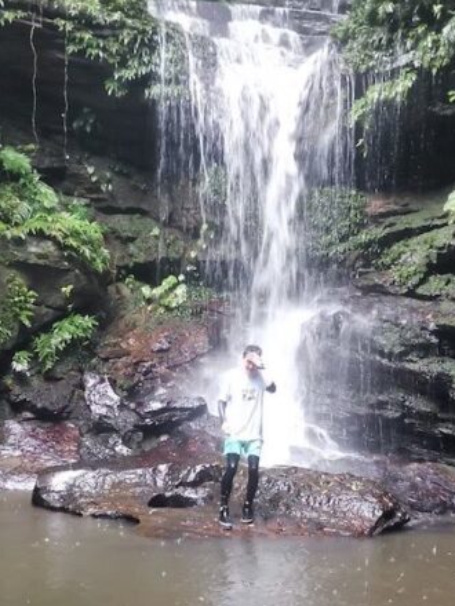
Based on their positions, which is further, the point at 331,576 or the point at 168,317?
the point at 168,317

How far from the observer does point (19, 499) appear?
9.35 metres

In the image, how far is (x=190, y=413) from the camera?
11.2 metres

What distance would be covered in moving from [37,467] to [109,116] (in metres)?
6.55

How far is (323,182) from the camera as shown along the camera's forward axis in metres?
14.0

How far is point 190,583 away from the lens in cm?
614

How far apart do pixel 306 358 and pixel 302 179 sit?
351cm

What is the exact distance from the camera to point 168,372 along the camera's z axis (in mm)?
12471

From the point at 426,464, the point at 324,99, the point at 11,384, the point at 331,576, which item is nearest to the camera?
the point at 331,576

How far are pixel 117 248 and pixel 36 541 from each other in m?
7.57

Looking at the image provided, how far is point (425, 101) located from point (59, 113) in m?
6.06

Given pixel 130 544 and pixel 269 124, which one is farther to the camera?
pixel 269 124

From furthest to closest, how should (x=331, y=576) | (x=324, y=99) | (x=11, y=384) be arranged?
(x=324, y=99) > (x=11, y=384) > (x=331, y=576)

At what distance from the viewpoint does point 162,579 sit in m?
6.22

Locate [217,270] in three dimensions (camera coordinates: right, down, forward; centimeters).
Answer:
(-16, -53, 1438)

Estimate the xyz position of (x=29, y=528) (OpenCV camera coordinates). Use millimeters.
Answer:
(-1853, 2124, 7878)

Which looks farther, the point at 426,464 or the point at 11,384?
the point at 11,384

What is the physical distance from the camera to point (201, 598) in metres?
5.77

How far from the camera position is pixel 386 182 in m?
13.6

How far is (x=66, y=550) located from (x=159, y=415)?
419 centimetres

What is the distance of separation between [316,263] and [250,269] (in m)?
1.18

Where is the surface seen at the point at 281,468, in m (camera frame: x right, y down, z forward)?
(0.60, 1.83, 9.11)

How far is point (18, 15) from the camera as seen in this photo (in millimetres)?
12875
